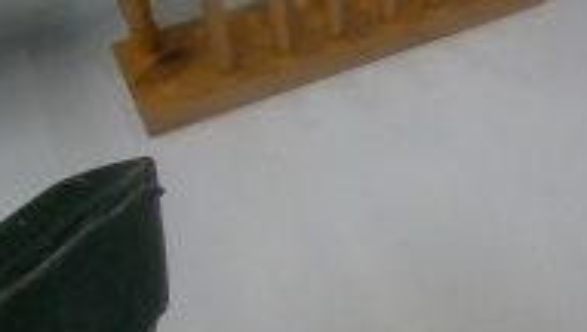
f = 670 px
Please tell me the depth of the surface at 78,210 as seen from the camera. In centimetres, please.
about 8.0 cm
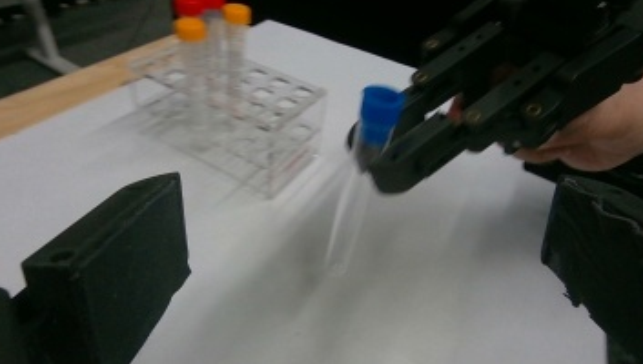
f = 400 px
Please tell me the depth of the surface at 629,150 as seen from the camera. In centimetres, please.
about 21.1 cm
